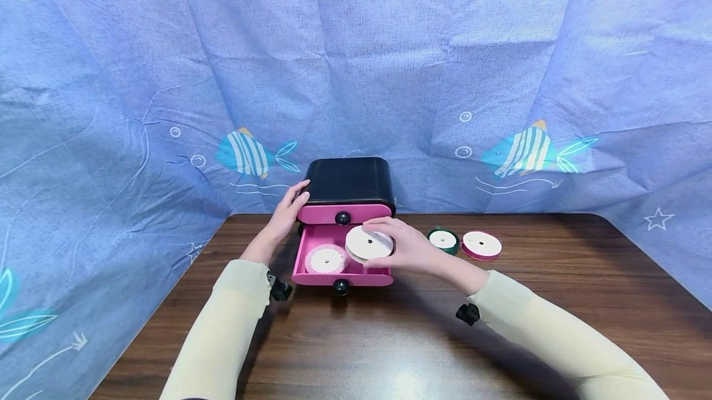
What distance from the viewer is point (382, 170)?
1.880 feet

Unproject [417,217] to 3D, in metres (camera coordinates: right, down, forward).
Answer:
(0.168, 0.051, 0.712)

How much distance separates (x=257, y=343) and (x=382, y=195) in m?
0.357

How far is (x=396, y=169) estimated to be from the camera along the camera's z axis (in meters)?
0.642

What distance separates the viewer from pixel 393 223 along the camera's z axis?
417mm

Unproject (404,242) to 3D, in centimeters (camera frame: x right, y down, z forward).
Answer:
(7.3, 7.1, 38.6)

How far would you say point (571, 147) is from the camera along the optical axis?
0.521 meters

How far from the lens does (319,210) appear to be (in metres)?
0.491

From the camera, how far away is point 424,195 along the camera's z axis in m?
0.679

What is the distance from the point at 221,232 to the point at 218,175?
0.562 feet

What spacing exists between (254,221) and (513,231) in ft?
2.196

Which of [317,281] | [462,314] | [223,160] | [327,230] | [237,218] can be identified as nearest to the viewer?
[462,314]

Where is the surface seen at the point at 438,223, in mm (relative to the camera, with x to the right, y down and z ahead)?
(210, 64, 652)

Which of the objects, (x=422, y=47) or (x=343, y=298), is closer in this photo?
(x=422, y=47)

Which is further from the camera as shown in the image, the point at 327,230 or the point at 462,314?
the point at 327,230

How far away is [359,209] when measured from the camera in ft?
1.582

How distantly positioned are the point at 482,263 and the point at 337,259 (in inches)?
12.55

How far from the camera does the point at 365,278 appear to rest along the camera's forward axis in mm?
448

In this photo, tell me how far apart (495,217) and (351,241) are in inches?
18.47

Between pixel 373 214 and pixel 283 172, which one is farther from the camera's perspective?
pixel 283 172

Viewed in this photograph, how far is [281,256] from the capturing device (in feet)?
1.952

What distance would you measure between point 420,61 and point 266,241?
1.390 ft

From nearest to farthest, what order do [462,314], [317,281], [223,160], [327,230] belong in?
[462,314]
[317,281]
[327,230]
[223,160]
